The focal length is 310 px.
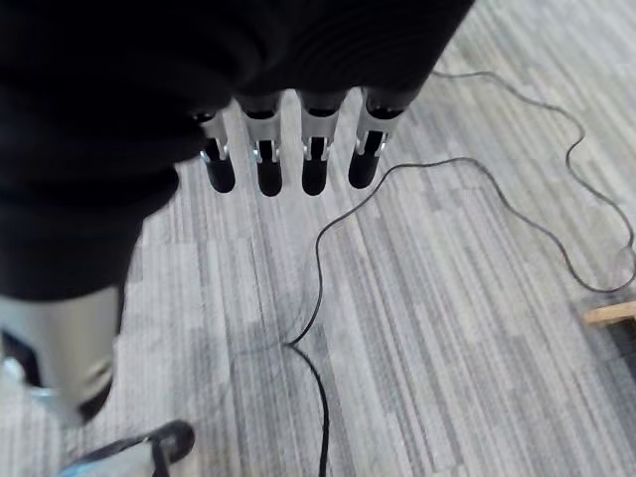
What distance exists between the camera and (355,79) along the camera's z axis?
8.1 centimetres

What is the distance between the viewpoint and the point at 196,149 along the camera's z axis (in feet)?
0.24

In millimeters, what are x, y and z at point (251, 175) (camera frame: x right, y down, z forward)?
(-131, -180, 690)

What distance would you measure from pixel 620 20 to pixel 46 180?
6.673 ft

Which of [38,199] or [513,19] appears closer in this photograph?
[38,199]

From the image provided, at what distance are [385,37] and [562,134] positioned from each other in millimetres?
1109

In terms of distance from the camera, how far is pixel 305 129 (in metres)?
0.15

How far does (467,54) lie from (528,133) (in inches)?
12.82

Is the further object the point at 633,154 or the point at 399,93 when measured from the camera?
the point at 633,154

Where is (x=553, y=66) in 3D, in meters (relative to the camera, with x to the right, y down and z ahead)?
(0.785, -0.618, 1.006)

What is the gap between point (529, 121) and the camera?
0.88m

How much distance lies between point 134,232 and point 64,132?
0.089 feet

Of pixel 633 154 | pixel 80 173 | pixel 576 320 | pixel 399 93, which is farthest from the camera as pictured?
pixel 633 154

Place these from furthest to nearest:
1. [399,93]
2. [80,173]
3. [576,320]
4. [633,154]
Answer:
[633,154], [576,320], [399,93], [80,173]

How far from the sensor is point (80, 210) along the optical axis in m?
0.07

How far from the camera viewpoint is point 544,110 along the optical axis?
0.91 metres

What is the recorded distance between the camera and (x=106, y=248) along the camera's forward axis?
0.08 meters

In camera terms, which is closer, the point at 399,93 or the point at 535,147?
the point at 399,93

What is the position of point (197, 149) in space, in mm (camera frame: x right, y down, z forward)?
(-27, -25, 74)

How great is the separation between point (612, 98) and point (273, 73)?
4.639 ft

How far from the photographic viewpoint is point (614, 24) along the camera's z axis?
1.22 metres

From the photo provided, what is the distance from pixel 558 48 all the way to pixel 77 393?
5.019 ft

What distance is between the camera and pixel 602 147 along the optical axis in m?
0.89
